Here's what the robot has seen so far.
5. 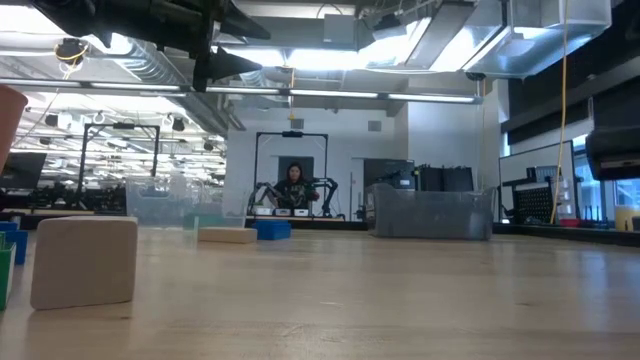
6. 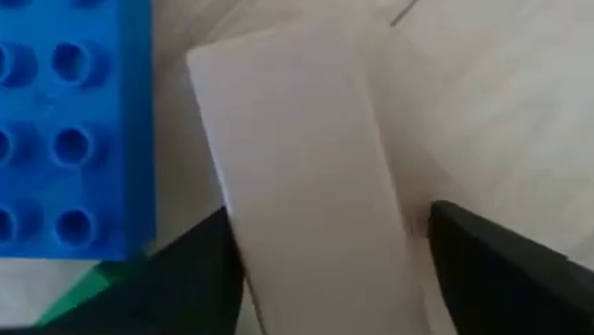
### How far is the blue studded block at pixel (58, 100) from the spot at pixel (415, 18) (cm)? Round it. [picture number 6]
approximately 8 cm

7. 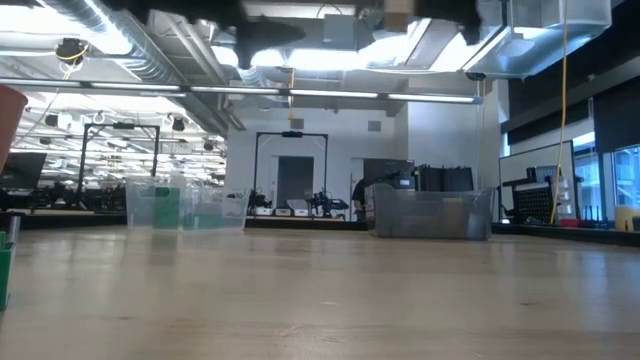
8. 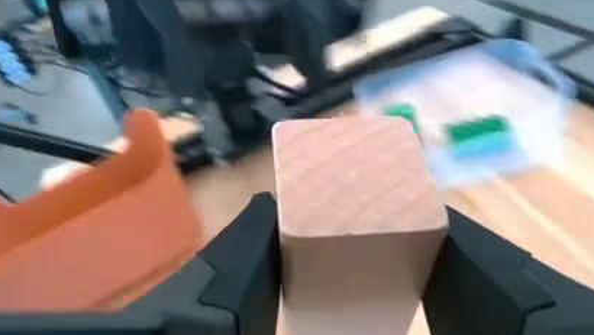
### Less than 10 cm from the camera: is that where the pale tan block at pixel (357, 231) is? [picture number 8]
yes

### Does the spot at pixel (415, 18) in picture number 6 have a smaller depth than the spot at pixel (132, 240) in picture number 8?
yes

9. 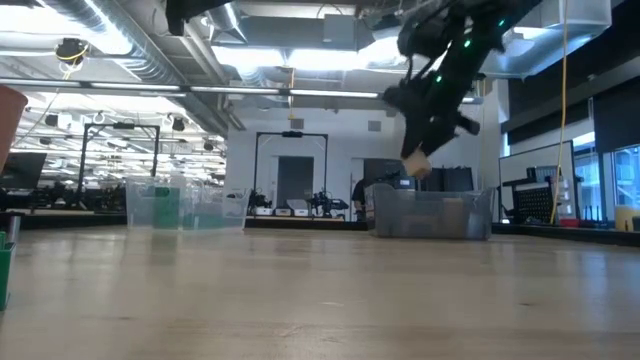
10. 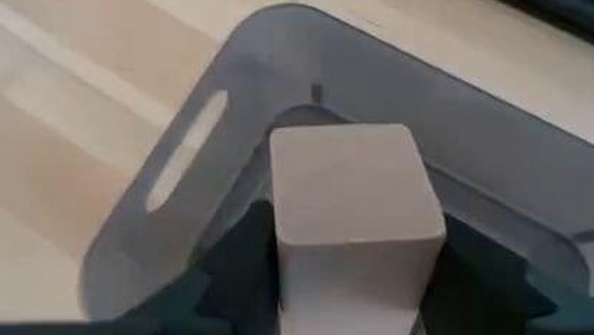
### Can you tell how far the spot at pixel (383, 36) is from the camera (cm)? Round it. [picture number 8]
approximately 78 cm

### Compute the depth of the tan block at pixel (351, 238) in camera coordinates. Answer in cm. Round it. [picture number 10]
approximately 8 cm

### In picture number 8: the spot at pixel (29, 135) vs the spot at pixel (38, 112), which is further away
the spot at pixel (38, 112)

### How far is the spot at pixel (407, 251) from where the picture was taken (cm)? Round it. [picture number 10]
approximately 8 cm

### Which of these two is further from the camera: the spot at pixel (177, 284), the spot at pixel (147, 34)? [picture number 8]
the spot at pixel (147, 34)

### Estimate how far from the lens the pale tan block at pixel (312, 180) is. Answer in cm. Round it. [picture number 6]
approximately 8 cm

